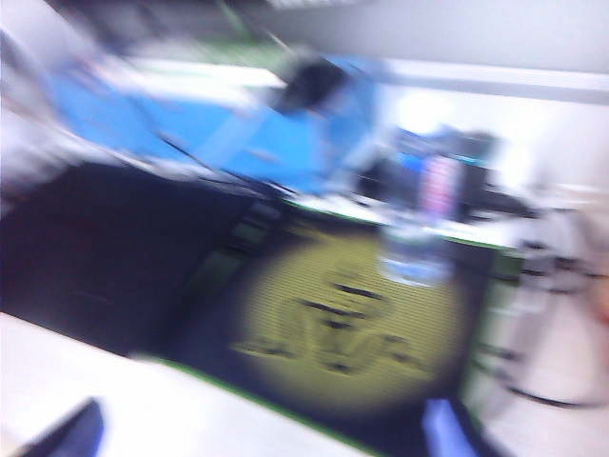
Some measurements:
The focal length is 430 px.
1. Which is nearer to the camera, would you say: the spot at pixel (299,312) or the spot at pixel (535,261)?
The spot at pixel (299,312)
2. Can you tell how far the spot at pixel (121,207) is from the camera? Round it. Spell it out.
Twenty-one inches
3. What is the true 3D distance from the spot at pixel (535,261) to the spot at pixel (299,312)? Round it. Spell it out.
Eleven inches
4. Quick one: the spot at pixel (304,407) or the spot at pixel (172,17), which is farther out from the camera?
The spot at pixel (172,17)
